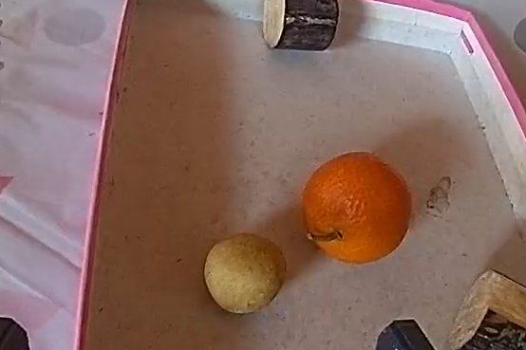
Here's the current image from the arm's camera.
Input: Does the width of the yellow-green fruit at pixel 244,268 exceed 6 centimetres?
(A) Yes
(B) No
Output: B
